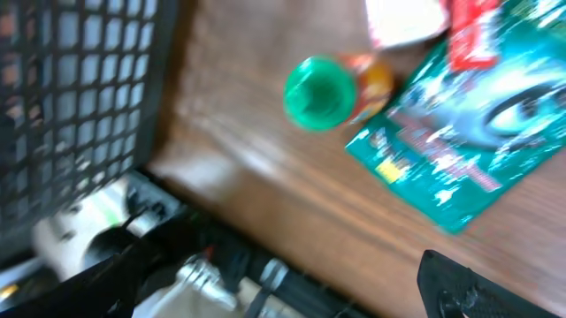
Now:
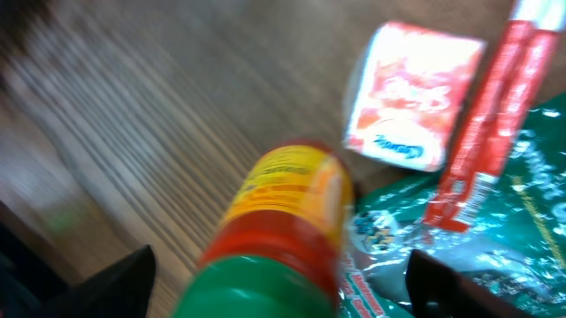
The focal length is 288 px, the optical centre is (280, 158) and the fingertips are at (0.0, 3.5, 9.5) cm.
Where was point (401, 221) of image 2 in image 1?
[443, 79]
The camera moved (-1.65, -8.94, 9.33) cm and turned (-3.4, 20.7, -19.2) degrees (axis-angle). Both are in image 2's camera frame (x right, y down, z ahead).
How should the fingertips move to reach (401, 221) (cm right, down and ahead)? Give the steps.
In image 1: (443, 79)
Lens distortion: small
Without the rotation = (443, 79) rotated by (3.4, -20.7, 19.2) degrees = (344, 108)
Shift in y = 108 − 221 = -113 px
Pixels from centre = 108 − 158 = -50 px
Depth = (focal length × move down − pixels from centre × move ahead) ÷ shift = (288 × (-8.94) − (-50) × 9.33) ÷ (-113) = (-2574.72 − (-466.5)) ÷ (-113) = -2108.22 ÷ (-113) = 18.7 cm
Right of the camera = (x − centre x) × depth ÷ focal length = (401 − 280) × 18.7 ÷ 288 = 7.9 cm
Down from the camera = (y − centre y) × depth ÷ focal length = (221 − 158) × 18.7 ÷ 288 = 4.1 cm
From the fingertips = (right, down, depth) − fingertips = (7.9, 4.1, 18.7) − (0.0, 3.5, 9.5) = (7.9, 0.6, 9.2) cm
Would the fingertips close on that exact spot? no
